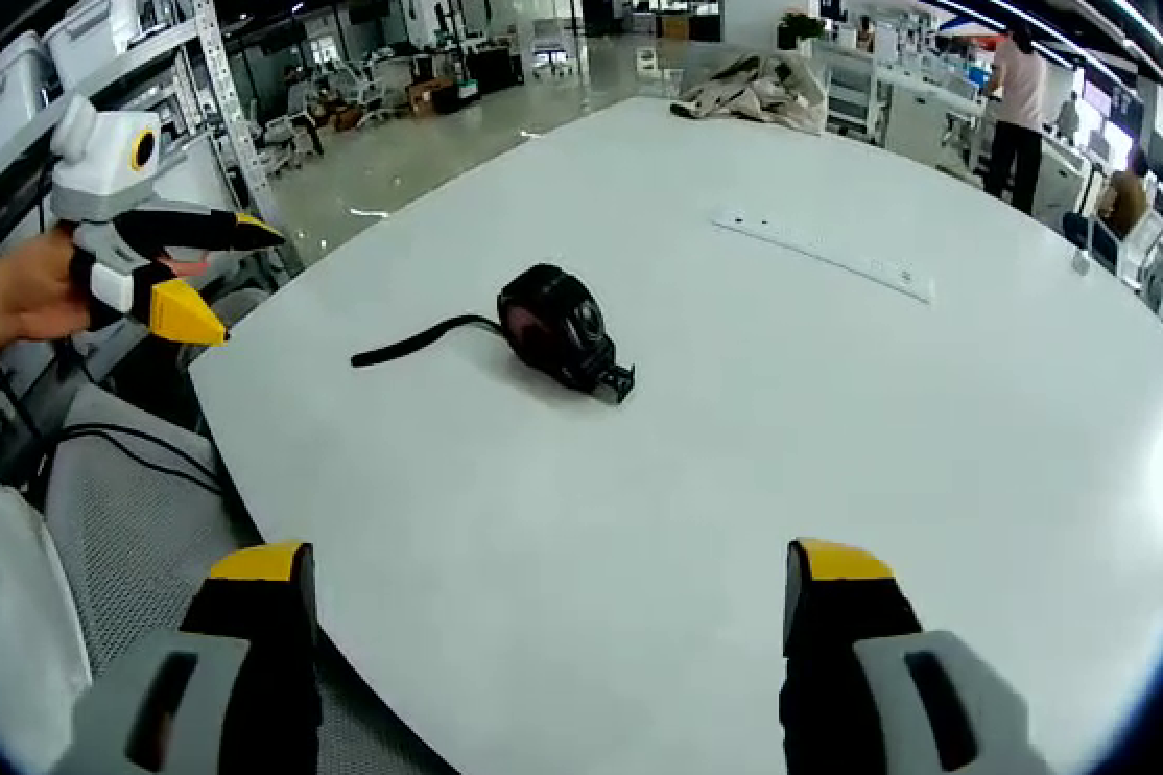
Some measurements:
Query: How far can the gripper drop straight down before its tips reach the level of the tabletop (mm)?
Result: 141 mm
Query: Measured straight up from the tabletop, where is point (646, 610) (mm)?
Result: 0 mm
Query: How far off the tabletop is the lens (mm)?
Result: 272 mm
